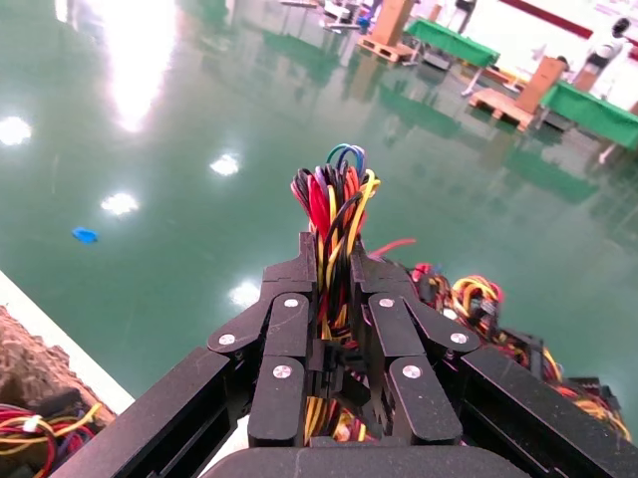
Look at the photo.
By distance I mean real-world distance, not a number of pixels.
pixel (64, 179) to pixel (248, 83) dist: 1.95 metres
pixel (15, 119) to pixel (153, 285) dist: 1.22 metres
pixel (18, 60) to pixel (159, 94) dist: 0.79 metres
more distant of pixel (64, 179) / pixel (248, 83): Pixel (248, 83)
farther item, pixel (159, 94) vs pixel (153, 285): Pixel (159, 94)
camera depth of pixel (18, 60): 2.44 metres
